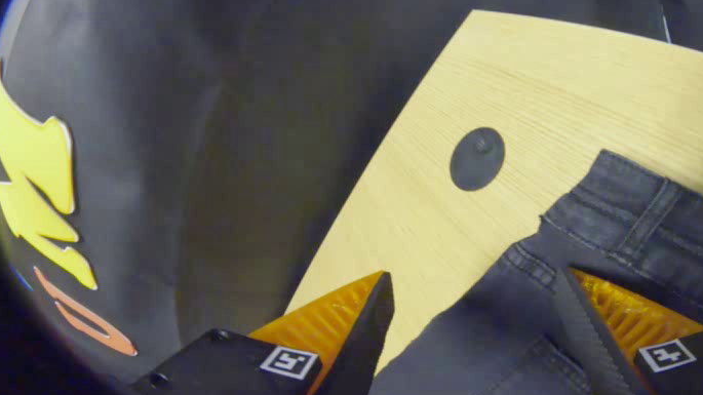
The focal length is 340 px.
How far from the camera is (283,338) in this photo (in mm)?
103

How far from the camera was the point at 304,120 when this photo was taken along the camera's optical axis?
0.359 m

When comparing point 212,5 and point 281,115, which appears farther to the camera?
point 281,115

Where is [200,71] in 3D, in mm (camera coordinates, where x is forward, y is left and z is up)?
(288, 164, 128)

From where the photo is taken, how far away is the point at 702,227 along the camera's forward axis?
0.082m

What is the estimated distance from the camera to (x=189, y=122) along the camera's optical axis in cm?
31.6

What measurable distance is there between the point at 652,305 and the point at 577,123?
14.1 cm

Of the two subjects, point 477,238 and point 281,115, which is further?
point 281,115

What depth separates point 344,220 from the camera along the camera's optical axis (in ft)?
1.330

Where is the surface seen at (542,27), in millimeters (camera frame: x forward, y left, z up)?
(208, -153, 164)

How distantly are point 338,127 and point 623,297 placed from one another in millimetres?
341

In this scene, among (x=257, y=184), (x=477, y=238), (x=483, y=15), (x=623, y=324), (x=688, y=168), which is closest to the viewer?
(x=623, y=324)

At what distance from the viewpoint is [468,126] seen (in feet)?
0.842

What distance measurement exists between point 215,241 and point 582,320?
42.4cm

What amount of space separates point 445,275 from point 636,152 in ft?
0.543

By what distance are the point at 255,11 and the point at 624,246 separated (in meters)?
0.362

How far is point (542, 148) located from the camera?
186mm

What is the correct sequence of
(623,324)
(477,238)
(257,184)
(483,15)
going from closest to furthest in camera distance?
(623,324)
(477,238)
(483,15)
(257,184)

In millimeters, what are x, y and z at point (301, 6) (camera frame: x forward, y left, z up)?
(279, 68, 206)

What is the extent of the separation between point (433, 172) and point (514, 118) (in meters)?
0.092

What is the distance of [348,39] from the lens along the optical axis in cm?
31.6

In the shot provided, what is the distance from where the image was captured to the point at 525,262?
16.7cm

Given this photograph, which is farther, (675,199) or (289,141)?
(289,141)
